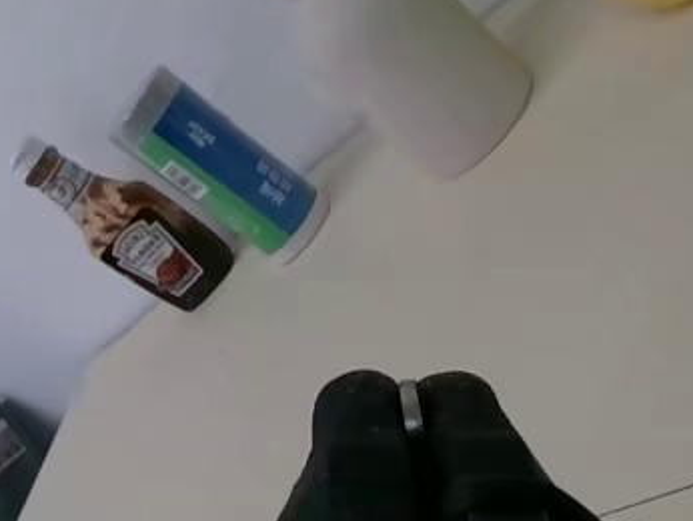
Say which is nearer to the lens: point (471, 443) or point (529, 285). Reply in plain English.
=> Of point (471, 443) and point (529, 285), nearest the camera position is point (471, 443).
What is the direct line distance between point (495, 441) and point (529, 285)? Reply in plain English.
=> Measured point to point, point (495, 441) and point (529, 285) are 259 mm apart.
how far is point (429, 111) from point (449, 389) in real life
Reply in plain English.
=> The Euclidean distance from point (449, 389) to point (429, 111) measures 336 mm.
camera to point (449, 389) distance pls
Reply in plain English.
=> Point (449, 389) lies at roughly 91 mm from the camera.
